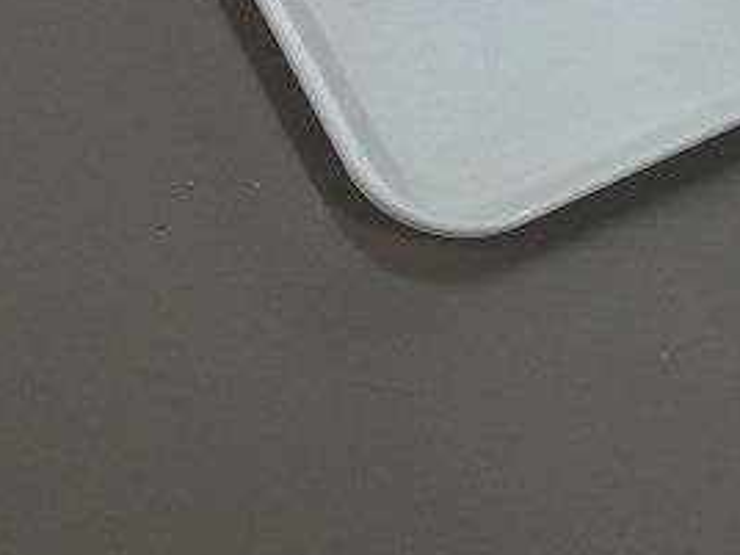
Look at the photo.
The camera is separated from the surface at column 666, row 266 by 34.7 centimetres.
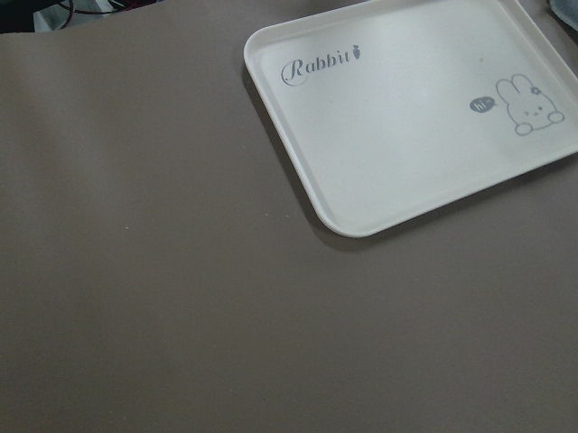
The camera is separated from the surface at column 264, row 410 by 29.2 centimetres.
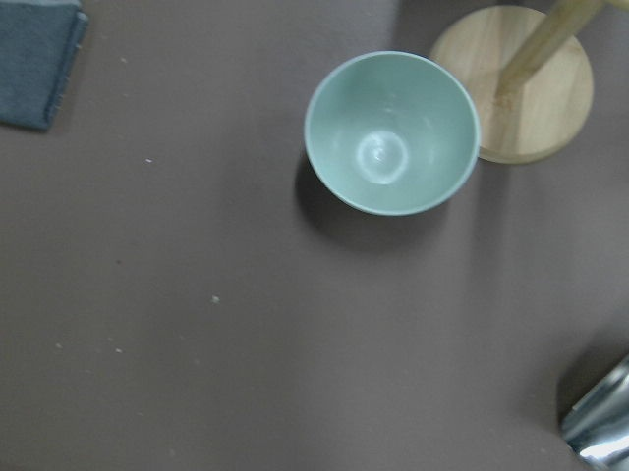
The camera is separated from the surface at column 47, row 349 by 37.6 centimetres.
